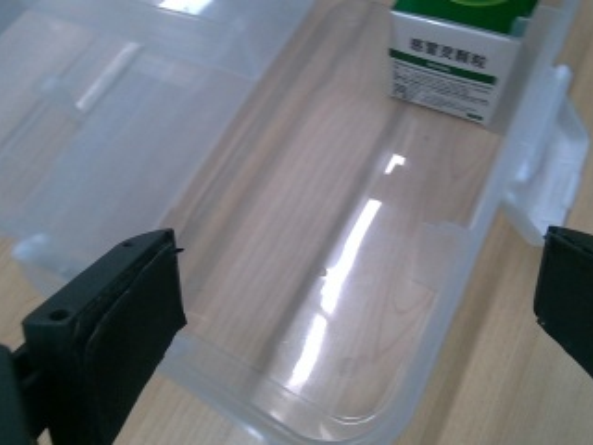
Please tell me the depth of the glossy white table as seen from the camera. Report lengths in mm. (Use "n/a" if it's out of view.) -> n/a
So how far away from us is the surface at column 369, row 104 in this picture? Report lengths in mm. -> 302mm
